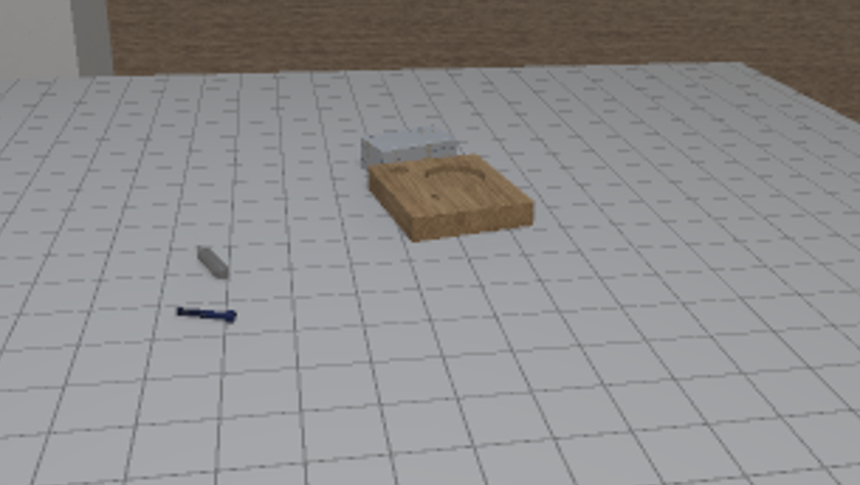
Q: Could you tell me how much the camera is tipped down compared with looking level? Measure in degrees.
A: 25
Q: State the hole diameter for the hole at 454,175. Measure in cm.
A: 4.7
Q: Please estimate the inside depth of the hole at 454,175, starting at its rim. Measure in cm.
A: 0.6
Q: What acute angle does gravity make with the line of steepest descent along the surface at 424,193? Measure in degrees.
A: 85
